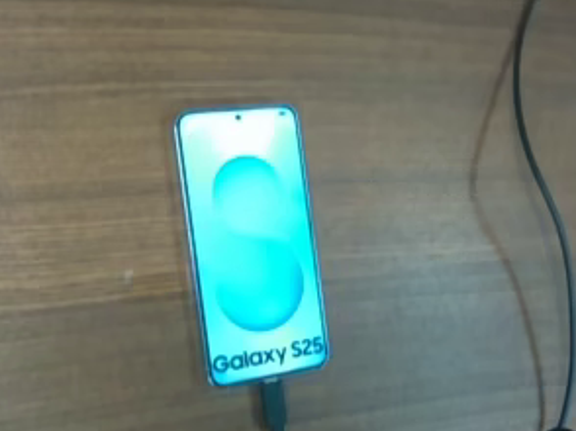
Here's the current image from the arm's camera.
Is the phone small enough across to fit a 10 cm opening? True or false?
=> True.
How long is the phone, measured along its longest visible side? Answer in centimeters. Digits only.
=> 14.5
